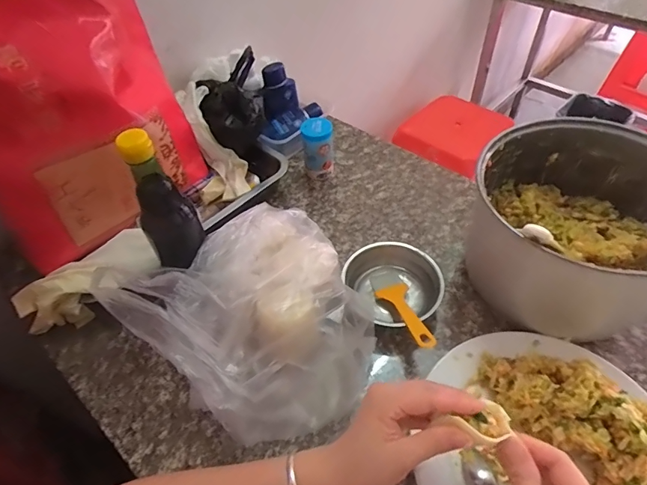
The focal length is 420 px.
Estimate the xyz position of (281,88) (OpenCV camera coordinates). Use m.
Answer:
(-0.074, -0.269, 0.735)

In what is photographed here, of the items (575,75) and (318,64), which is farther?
(575,75)

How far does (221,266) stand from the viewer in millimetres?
473

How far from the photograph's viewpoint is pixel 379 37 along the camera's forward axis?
1.196m

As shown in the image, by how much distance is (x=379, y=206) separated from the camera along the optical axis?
64.9 cm

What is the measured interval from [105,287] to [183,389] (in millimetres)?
145

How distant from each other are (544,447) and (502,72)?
1.790m

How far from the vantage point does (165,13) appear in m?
0.596

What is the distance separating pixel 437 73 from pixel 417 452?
4.471 ft

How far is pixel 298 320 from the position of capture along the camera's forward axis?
446 millimetres

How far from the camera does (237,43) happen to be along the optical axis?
0.812m

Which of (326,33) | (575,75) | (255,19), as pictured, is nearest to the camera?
(255,19)

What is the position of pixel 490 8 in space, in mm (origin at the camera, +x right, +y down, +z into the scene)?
(511, -717, 1289)

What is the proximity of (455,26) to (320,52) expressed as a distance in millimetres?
538

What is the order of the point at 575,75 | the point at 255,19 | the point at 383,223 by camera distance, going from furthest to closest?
1. the point at 575,75
2. the point at 255,19
3. the point at 383,223

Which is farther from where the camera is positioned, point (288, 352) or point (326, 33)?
point (326, 33)

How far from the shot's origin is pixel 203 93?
26.15 inches

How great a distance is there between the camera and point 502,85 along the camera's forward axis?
1.811m

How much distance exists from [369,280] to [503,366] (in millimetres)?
190

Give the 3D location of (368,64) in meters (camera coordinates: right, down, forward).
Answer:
(0.131, -0.522, 1.236)

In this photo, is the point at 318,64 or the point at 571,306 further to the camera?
the point at 318,64

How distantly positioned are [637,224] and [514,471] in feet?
1.195

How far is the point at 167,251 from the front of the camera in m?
0.501
